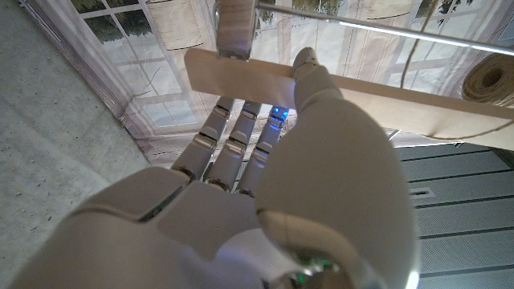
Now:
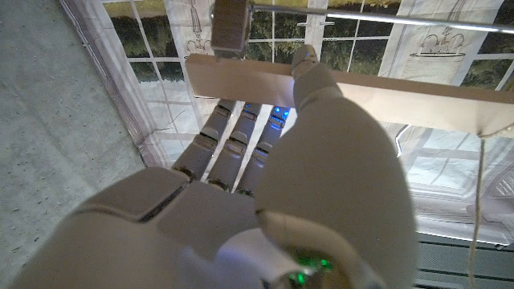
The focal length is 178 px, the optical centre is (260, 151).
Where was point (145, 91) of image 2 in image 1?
[112, 53]
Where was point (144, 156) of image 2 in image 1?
[130, 128]
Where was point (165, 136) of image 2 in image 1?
[146, 101]
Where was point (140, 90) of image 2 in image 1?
[106, 53]
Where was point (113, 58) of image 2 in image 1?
[63, 16]
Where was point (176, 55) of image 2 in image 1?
[136, 2]
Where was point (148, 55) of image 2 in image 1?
[103, 7]
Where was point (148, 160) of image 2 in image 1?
[134, 131]
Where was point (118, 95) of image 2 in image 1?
[82, 64]
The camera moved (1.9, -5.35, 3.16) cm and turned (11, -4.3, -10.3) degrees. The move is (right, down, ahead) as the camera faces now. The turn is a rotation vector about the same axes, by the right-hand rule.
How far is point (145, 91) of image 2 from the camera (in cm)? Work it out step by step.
In image 1: (112, 53)
Lens distortion: small, but non-square pixels can throw off triangulation
Estimated depth: about 58.5 cm
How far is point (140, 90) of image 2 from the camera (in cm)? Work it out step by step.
In image 1: (106, 53)
Lens distortion: small, but non-square pixels can throw off triangulation
Estimated depth: about 58.5 cm
